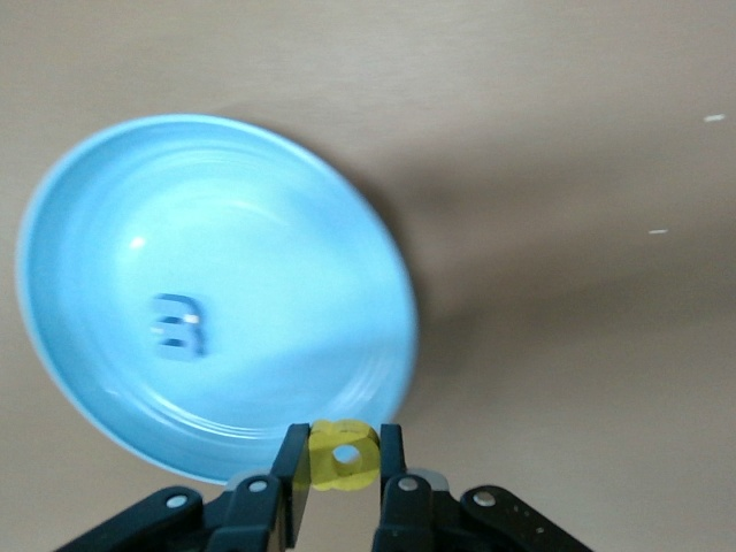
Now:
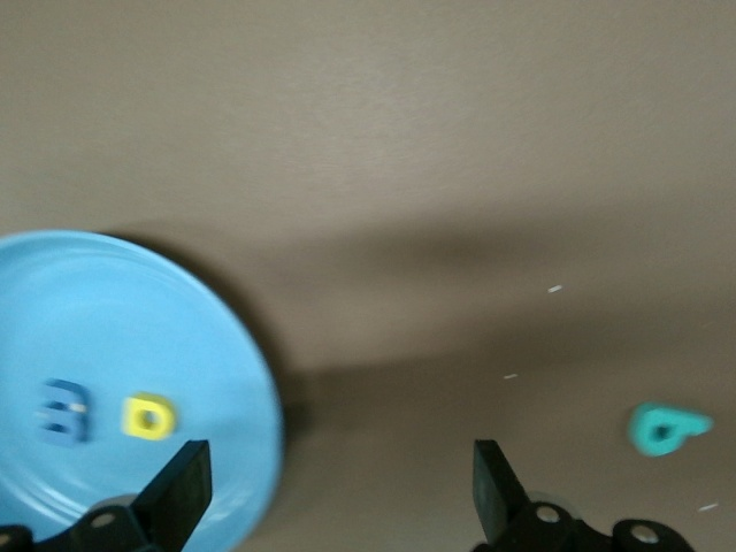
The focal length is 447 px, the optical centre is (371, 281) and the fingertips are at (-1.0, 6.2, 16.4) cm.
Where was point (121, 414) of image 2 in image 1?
[237, 323]
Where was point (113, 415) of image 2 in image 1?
[230, 326]
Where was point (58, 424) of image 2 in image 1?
[173, 339]
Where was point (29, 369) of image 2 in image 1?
[137, 284]
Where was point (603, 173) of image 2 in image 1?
out of view
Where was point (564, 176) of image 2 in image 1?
out of view
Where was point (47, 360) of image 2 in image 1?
[154, 273]
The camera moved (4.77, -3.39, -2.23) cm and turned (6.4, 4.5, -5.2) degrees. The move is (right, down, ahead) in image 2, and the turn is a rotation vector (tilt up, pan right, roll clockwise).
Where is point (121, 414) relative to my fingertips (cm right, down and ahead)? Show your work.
Same point in image 1: (237, 323)
Lens distortion: small
Corrected for the turn = (237, 323) rotated by (-6.4, -4.5, 5.2) degrees = (190, 361)
Shift in x = 190 - 121 = 69 px
Pixels from centre = 190 - 371 = -181 px
Depth = (focal length * move right - pixels from centre * move ahead) / shift = (447 * 4.77 - (-181) * (-2.23)) / 69 = (2132.19 - 403.63) / 69 = 1728.56 / 69 = 25.1 cm
Right of the camera: about -14.2 cm
Down from the camera: about 7.6 cm
From the fingertips = (right, down, depth) - fingertips = (-14.2, 7.6, 25.1) - (-1.0, 6.2, 16.4) = (-13.2, 1.4, 8.7) cm
Is that point where the fingertips would close? no
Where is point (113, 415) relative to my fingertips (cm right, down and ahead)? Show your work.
Same point in image 1: (230, 326)
Lens distortion: small
Corrected for the turn = (230, 326) rotated by (-6.4, -4.5, 5.2) degrees = (182, 364)
Shift in x = 182 - 113 = 69 px
Pixels from centre = 182 - 371 = -189 px
Depth = (focal length * move right - pixels from centre * move ahead) / shift = (447 * 4.77 - (-189) * (-2.23)) / 69 = (2132.19 - 421.47) / 69 = 1710.72 / 69 = 24.8 cm
Right of the camera: about -14.5 cm
Down from the camera: about 7.6 cm
From the fingertips = (right, down, depth) - fingertips = (-14.5, 7.6, 24.8) - (-1.0, 6.2, 16.4) = (-13.5, 1.4, 8.4) cm
Is that point where the fingertips would close? no
